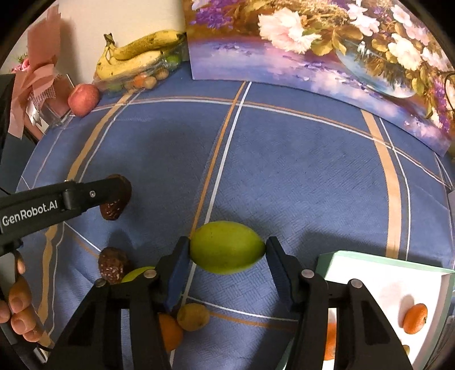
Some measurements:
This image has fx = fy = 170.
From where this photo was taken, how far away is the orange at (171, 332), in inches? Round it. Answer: ~4 inches
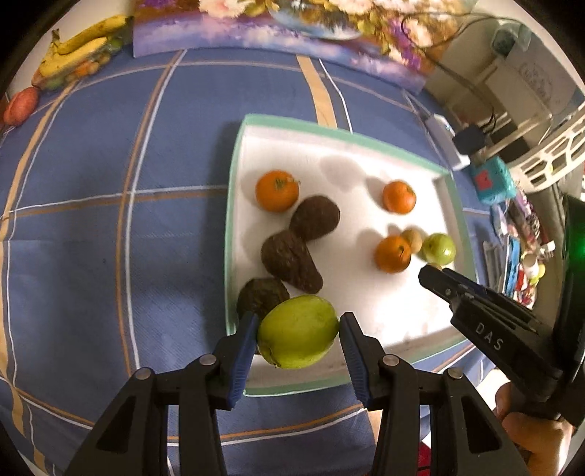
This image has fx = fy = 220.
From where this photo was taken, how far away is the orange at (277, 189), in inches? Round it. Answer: ~6 inches
